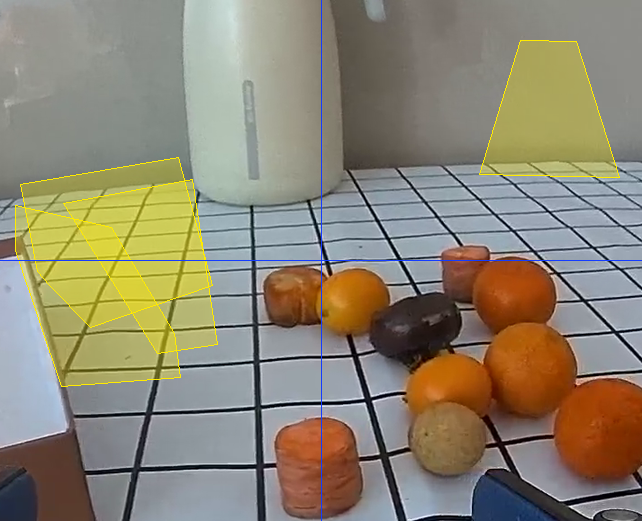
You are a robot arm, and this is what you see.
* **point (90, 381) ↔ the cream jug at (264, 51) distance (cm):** 30.8
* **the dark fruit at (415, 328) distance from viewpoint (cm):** 29.3
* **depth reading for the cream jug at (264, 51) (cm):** 50.7
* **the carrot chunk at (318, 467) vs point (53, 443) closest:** point (53, 443)
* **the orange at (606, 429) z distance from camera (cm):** 21.7
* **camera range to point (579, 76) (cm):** 67.0
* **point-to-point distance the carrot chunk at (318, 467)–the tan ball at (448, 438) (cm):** 4.8
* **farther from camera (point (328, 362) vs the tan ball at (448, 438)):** point (328, 362)
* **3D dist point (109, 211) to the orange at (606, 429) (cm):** 45.8
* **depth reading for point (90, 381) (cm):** 30.1
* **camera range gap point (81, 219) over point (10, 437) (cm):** 29.0
